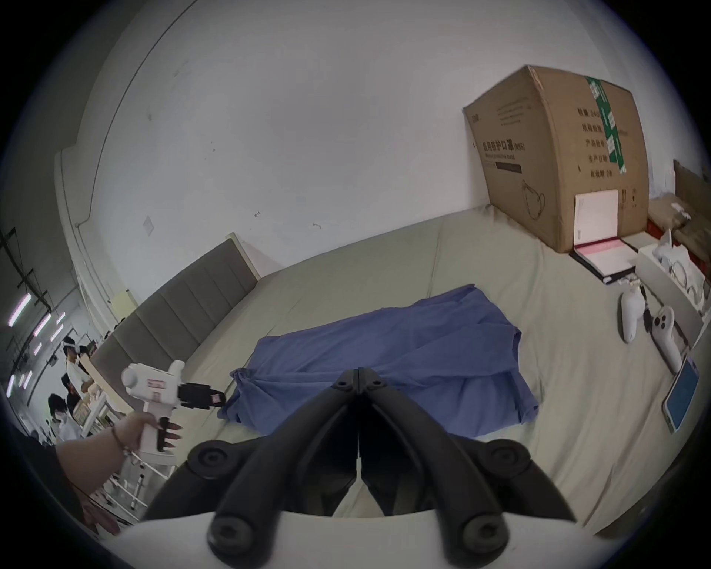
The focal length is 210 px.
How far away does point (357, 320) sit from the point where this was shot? about 52.4 centimeters
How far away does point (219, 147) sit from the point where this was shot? about 94.9 centimeters
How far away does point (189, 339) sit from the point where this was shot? about 81.1 centimeters
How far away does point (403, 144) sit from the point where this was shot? about 83.4 centimeters
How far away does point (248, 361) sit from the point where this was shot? about 56.1 centimeters
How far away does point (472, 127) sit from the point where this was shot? about 68.5 centimeters
